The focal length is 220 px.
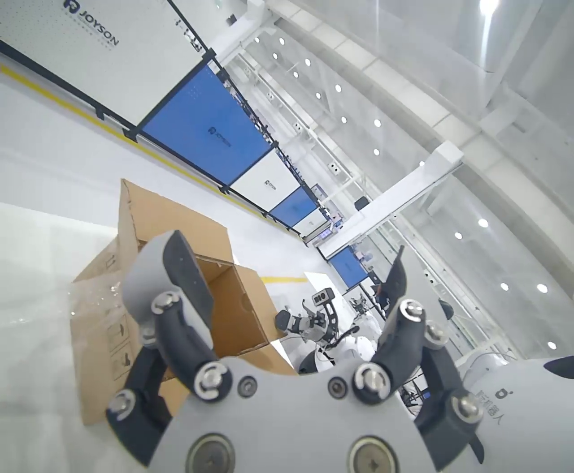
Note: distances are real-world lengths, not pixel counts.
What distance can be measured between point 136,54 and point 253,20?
6.196 m

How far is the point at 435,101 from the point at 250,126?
540.1 cm

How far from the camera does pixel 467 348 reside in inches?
231.77

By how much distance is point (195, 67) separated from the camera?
1.942 meters

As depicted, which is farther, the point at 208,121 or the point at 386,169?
the point at 386,169

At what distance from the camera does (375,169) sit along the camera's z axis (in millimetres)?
7172

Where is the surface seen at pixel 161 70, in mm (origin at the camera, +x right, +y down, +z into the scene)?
(-1185, -1497, 1822)

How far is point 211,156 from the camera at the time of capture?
284.3 cm

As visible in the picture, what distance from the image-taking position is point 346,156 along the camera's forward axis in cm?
740.4

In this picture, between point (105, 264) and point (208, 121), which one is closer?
point (105, 264)

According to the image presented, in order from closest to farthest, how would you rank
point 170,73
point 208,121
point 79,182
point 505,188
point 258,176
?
1. point 79,182
2. point 170,73
3. point 208,121
4. point 258,176
5. point 505,188

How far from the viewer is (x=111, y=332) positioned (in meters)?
0.286

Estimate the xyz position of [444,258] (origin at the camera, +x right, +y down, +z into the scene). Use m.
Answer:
(4.625, 0.669, 6.431)

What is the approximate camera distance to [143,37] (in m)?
1.569

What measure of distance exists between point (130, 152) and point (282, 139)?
6.009m

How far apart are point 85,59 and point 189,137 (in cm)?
108.4

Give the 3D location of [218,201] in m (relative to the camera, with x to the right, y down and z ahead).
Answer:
(-1.081, -0.508, 3.102)

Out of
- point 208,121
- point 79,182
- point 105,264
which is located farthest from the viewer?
point 208,121

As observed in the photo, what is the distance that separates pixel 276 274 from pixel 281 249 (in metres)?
1.172

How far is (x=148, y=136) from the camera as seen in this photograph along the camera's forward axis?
7.287 ft

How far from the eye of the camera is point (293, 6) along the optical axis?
19.877 feet

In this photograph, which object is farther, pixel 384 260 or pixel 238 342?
pixel 384 260

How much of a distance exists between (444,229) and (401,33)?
543.2 cm
